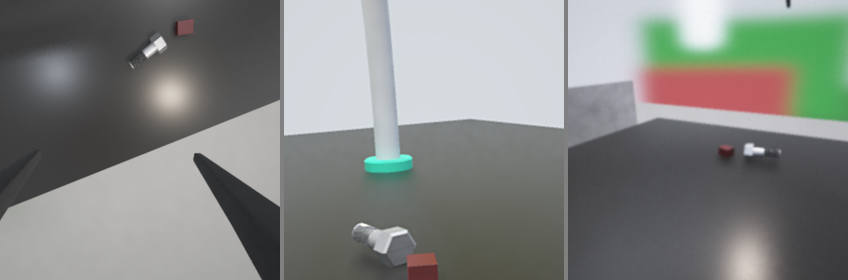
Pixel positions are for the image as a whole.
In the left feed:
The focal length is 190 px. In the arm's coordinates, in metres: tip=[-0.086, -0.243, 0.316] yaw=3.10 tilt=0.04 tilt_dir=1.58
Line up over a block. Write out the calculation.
Block: at (184, 26)
Where the gripper would land: (118, 76)
Error right in the picture ≈ 0.120 m
Error up in the picture ≈ 0.094 m
Picture right, in the arm's axes = (cos(yaw), sin(yaw)) = (cos(3.10), sin(3.10)) = (-0.999, 0.042)
Picture up, in the arm's axes = (-sin(yaw), cos(yaw)) = (-0.042, -0.999)
Move = error right × picture right + error up × picture up = 0.120 × (-0.999, 0.042) + 0.094 × (-0.042, -0.999) = (-0.124, -0.089) m
Target = tip + move = (-0.086, -0.243) + (-0.124, -0.089) = (-0.210, -0.332) m
Distance to move = √((-0.124)² + (-0.089)²) = 0.153 m
Lined up before the move (within 0.02 m)? 0.153 ≥ 0.02, so no
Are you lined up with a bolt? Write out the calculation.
Bolt: at (150, 49)
Where the gripper would land: (118, 76)
Error right in the picture ≈ 0.061 m
Error up in the picture ≈ 0.055 m
Picture right, in the arm's axes = (cos(yaw), sin(yaw)) = (cos(3.10), sin(3.10)) = (-0.999, 0.042)
Picture up, in the arm's axes = (-sin(yaw), cos(yaw)) = (-0.042, -0.999)
Move = error right × picture right + error up × picture up = 0.061 × (-0.999, 0.042) + 0.055 × (-0.042, -0.999) = (-0.063, -0.052) m
Target = tip + move = (-0.086, -0.243) + (-0.063, -0.052) = (-0.149, -0.295) m
Distance to move = √((-0.063)² + (-0.052)²) = 0.082 m
Lined up (within 0.02 m)? 0.082 ≥ 0.02, so no
